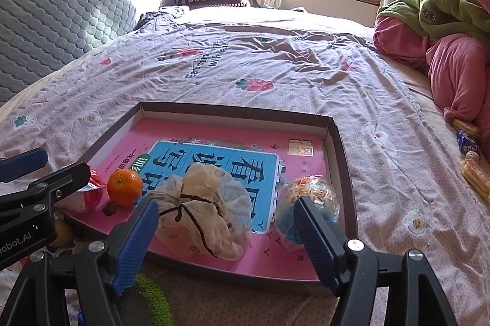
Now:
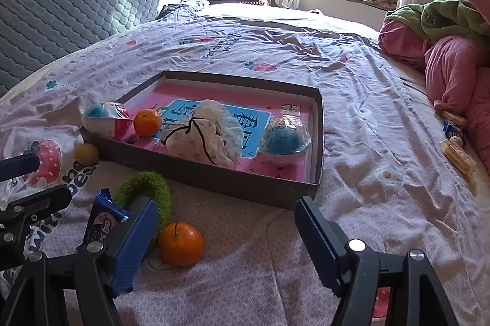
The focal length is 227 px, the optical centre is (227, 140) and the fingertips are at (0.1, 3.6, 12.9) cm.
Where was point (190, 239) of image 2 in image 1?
out of view
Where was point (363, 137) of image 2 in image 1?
[388, 177]
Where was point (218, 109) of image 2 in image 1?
[216, 175]
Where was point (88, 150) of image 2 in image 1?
[59, 228]
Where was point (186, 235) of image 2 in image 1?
out of view
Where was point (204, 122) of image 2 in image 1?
[199, 205]
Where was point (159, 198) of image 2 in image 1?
[156, 314]
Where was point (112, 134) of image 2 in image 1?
[83, 208]
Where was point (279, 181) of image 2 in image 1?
[302, 282]
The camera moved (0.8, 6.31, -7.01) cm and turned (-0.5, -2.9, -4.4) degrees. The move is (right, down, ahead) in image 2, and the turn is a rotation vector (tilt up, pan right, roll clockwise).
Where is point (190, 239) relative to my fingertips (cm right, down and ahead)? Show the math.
In image 1: out of view, so can't triangulate
Estimated depth ≈ 16.7 cm
Right of the camera ≈ -3.0 cm
Down from the camera ≈ 7.9 cm
Offset = (right, down, depth) - fingertips = (-3.0, 7.9, 16.7) - (0.1, 3.6, 12.9) = (-3.1, 4.3, 3.8) cm
Between the fingers? no
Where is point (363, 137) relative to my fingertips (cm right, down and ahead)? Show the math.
In image 1: (388, 177)
Lens distortion: too large to triangulate
Estimated depth ≈ 28.6 cm
Right of the camera ≈ 19.6 cm
Down from the camera ≈ -0.5 cm
Offset = (right, down, depth) - fingertips = (19.6, -0.5, 28.6) - (0.1, 3.6, 12.9) = (19.5, -4.1, 15.7) cm
Between the fingers? no
